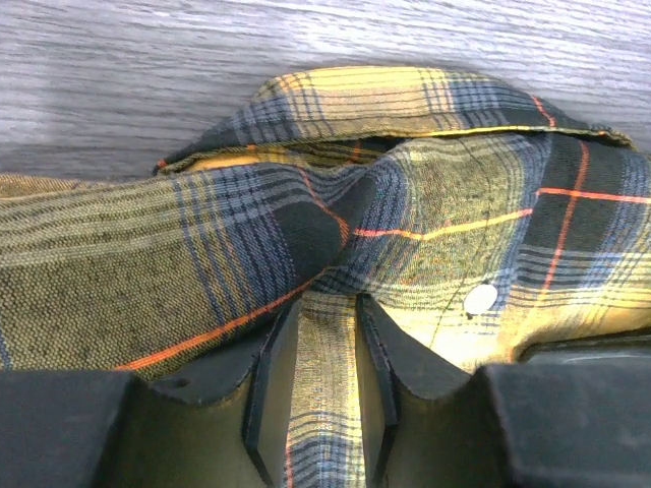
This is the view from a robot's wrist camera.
> Is the plaid cloth at 404,183 on the gripper's right or left side? Answer in JSON.
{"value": "right"}
> How should I move, left or right, to get my gripper in line with the white button at 481,297? Answer in JSON.
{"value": "right"}
> How far must you still advance to be level with the plaid cloth at 404,183 (cm)? Answer in JSON.
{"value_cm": 0.9}
